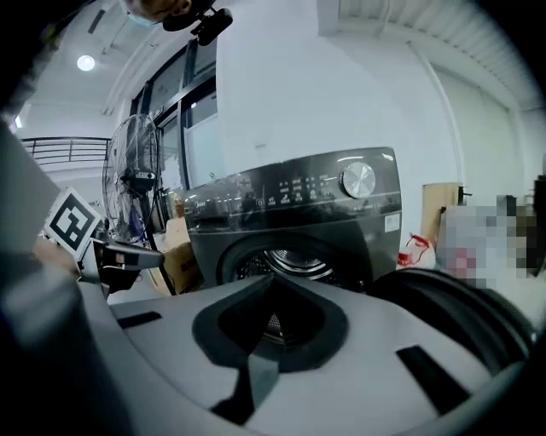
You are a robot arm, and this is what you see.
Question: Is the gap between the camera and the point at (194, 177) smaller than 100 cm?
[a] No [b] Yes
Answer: a

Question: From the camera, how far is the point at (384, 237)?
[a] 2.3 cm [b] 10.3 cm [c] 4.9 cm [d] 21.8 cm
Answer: d

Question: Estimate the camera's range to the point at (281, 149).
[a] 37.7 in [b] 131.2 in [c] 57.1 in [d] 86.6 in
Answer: a

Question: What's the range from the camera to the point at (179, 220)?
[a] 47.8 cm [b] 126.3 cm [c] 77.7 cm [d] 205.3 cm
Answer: b

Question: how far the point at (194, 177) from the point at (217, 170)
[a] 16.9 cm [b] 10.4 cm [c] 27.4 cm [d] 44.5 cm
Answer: d

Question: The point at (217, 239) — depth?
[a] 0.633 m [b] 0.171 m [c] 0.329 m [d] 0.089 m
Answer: c

